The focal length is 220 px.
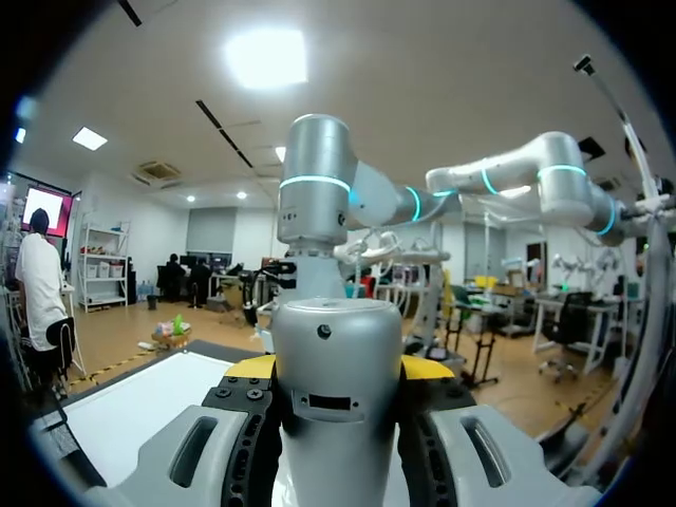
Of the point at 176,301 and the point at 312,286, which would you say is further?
the point at 176,301

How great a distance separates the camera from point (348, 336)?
0.068 m

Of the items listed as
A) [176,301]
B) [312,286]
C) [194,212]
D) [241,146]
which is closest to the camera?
[312,286]

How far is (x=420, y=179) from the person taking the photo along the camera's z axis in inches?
135.85

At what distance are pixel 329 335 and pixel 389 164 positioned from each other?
3.458m

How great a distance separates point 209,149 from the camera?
2.500m

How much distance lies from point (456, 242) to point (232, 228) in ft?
16.198

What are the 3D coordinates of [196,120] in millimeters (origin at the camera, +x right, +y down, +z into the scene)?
(-1707, -1642, 1804)

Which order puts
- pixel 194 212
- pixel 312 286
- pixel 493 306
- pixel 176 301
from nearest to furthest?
pixel 312 286 < pixel 493 306 < pixel 176 301 < pixel 194 212

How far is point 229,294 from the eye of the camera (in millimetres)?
3259

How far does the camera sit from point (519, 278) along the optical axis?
299.5cm

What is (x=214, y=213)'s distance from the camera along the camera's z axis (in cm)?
469.9

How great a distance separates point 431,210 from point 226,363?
660 millimetres

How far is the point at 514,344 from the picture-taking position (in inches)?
95.65

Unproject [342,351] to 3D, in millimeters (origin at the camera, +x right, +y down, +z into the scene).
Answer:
(0, 29, 67)

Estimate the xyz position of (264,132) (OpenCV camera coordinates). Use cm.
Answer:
(-97.1, -159.3, 231.0)

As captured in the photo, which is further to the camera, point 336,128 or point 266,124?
point 266,124

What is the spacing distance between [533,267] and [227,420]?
17.644 ft

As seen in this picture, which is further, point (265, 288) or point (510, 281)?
point (265, 288)

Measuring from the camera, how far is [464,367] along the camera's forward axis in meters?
1.971

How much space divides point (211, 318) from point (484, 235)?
18.724 ft

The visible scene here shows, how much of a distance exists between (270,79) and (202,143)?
1.609m

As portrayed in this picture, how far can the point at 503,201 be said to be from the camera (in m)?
3.566
